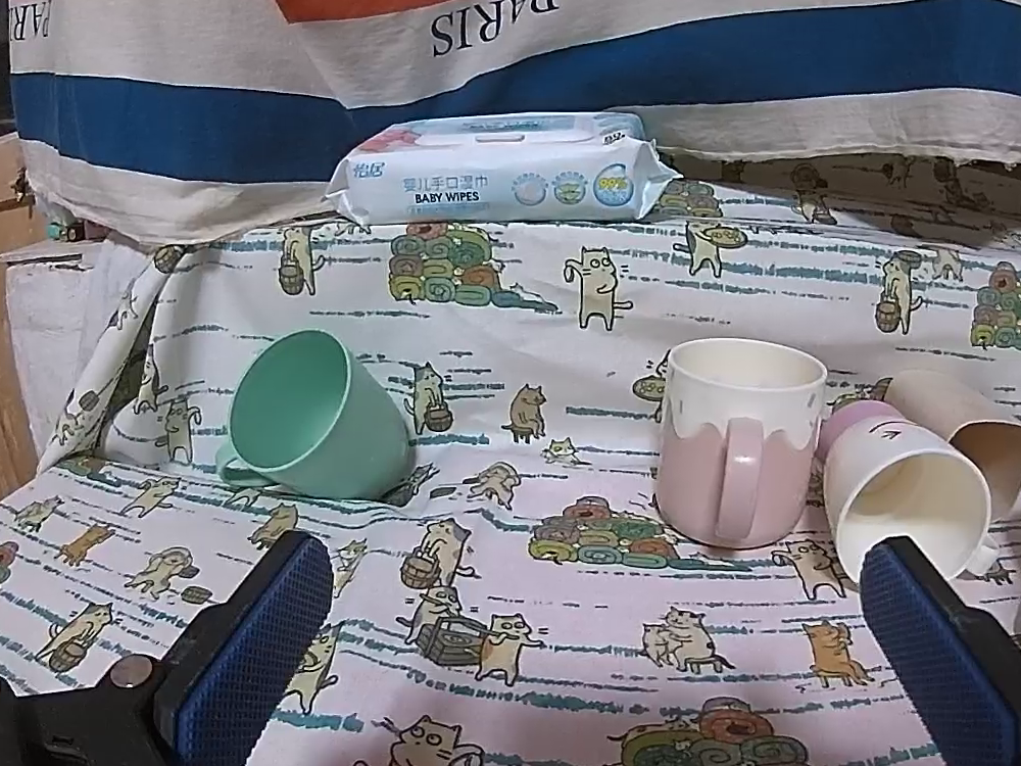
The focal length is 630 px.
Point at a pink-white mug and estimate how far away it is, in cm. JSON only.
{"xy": [739, 403], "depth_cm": 28.5}
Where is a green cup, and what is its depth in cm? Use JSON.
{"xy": [320, 389], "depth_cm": 36.9}
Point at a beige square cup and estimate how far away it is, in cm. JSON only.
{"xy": [950, 408], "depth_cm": 33.9}
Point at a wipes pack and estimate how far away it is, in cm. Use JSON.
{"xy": [586, 163], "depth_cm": 36.9}
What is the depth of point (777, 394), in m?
0.283
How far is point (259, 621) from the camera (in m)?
0.078
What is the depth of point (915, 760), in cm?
17.3
